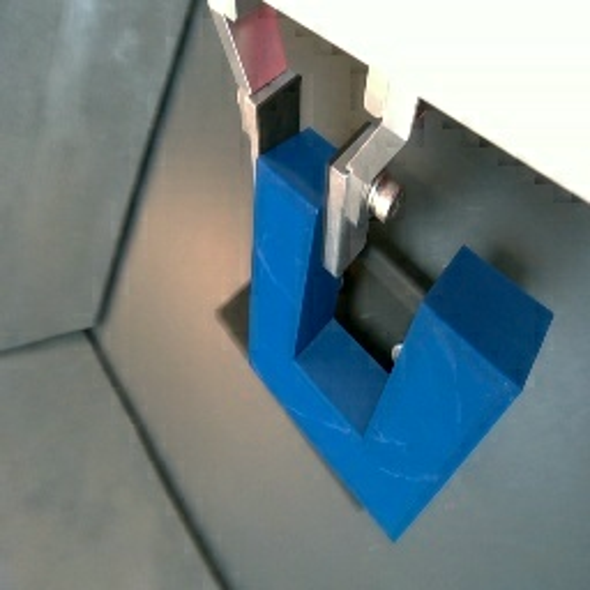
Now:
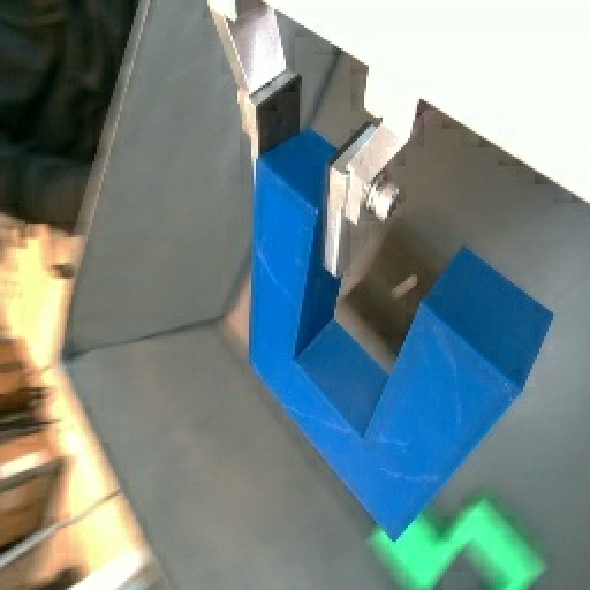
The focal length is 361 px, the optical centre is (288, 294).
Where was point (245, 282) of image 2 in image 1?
[123, 273]
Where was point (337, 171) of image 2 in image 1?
moved
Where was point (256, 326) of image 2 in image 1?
moved
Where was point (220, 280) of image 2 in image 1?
[82, 270]
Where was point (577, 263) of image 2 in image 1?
out of view
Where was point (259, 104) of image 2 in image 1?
moved
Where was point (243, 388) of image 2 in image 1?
[114, 436]
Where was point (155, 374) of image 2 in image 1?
out of view
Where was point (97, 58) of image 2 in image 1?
out of view
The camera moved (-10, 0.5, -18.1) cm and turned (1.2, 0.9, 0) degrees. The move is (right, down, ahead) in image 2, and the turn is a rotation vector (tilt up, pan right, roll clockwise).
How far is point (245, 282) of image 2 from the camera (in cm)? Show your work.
In image 1: (123, 273)
Lens distortion: small
Corrected for the turn = (123, 273) rotated by (-1.2, -0.9, 0) degrees = (116, 280)
Parallax in x = 116 - 245 = -129 px
Pixels from centre = 116 - 288 = -172 px
Depth = (focal length × move right - pixels from centre × move ahead) / parallax = (361 × (-10) - (-172) × (-18.1)) / (-129) = (-3610 - 3113.2) / (-129) = -6723.2 / (-129) = 52.1 cm
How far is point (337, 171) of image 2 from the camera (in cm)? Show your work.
In image 1: it moved, so can't triangulate
Depth ≈ 10.9 cm
